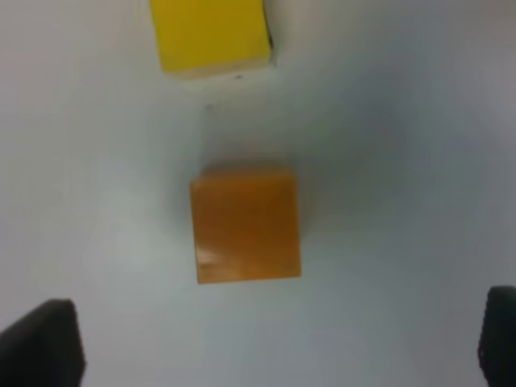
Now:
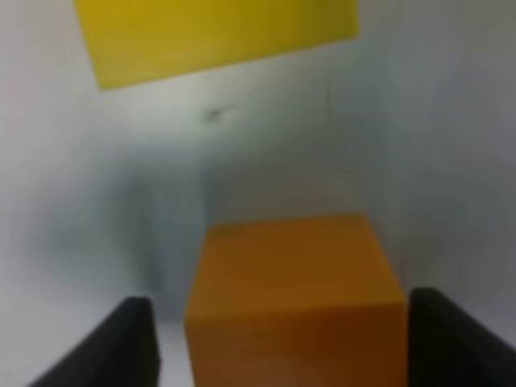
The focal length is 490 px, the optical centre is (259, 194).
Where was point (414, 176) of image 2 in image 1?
[313, 147]
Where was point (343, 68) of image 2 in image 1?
[275, 89]
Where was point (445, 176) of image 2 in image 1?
[329, 147]
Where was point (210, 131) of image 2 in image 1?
[207, 118]
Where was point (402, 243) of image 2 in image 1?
[308, 184]
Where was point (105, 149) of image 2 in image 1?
[150, 126]
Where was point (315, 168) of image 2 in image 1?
[261, 141]
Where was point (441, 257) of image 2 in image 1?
[329, 193]
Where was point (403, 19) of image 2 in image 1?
[304, 66]
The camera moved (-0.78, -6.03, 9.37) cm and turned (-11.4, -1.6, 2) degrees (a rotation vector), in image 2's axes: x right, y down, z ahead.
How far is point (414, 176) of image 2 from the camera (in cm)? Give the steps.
Match in image 1: (313, 147)
Lens distortion: small
Without the rotation = (313, 147) rotated by (11.4, 1.6, -2) degrees = (326, 43)
Parallax in y = 43 - 176 = -133 px
Pixels from centre = 43 - 194 = -151 px
Depth = (focal length × move down - pixels from centre × move ahead) / parallax = (490 × (-6.03) - (-151) × 9.37) / (-133) = (-2954.7 - (-1414.87)) / (-133) = -1539.83 / (-133) = 11.6 cm
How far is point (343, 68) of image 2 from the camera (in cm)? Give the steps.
Match in image 1: (275, 89)
Lens distortion: small
Without the rotation = (275, 89) rotated by (11.4, 1.6, -2) degrees = (285, -20)
Parallax in y = -20 - 68 = -88 px
Pixels from centre = -20 - 194 = -214 px
Depth = (focal length × move down - pixels from centre × move ahead) / parallax = (490 × (-6.03) - (-214) × 9.37) / (-88) = (-2954.7 - (-2005.18)) / (-88) = -949.52 / (-88) = 10.8 cm
